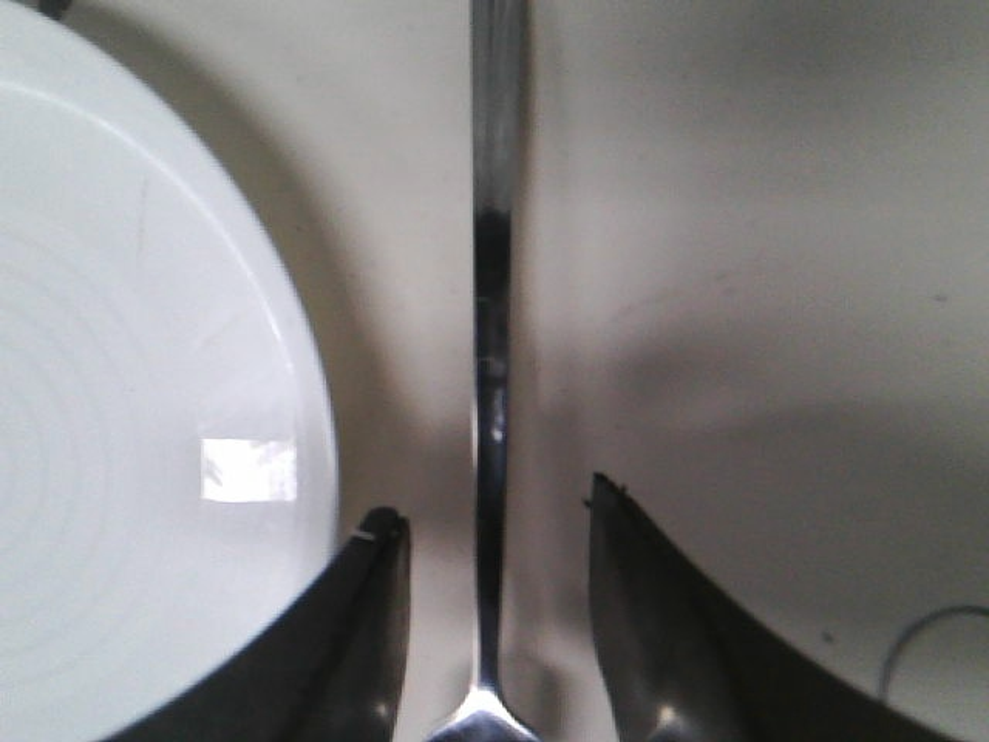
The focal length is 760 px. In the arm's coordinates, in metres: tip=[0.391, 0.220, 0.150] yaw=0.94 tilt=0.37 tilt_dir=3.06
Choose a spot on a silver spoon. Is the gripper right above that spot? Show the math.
Silver spoon: at (482, 719)
Going straight down, the gripper lands at: (537, 513)
Offset right in the image ≈ -0.009 m
Offset up in the image ≈ -0.036 m
Image right, in the arm's axes = (cos(yaw), sin(yaw)) = (cos(0.94), sin(0.94)) = (0.590, 0.808)
Image up, in the arm's axes = (-sin(yaw), cos(yaw)) = (-0.808, 0.590)
Move = offset right · image right + offset up · image up = -0.009 · (0.590, 0.808) + (-0.036) · (-0.808, 0.590) = (0.024, -0.029) m
Target = tip + move = (0.391, 0.220) + (0.024, -0.029) = (0.415, 0.191) m
Length of the move = √(0.024² + (-0.029)²) = 0.038 m
Lined up (within 0.02 m)? 0.038 ≥ 0.02, so no
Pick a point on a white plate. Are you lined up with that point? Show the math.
White plate: at (170, 464)
Going straight down, the gripper lands at: (537, 513)
Offset right in the image ≈ -0.070 m
Offset up in the image ≈ 0.011 m
Image right, in the arm's axes = (cos(yaw), sin(yaw)) = (cos(0.94), sin(0.94)) = (0.590, 0.808)
Image up, in the arm's axes = (-sin(yaw), cos(yaw)) = (-0.808, 0.590)
Move = offset right · image right + offset up · image up = -0.070 · (0.590, 0.808) + 0.011 · (-0.808, 0.590) = (-0.050, -0.050) m
Target = tip + move = (0.391, 0.220) + (-0.050, -0.050) = (0.341, 0.170) m
Length of the move = √((-0.050)² + (-0.050)²) = 0.071 m
Lined up (within 0.02 m)? 0.071 ≥ 0.02, so no
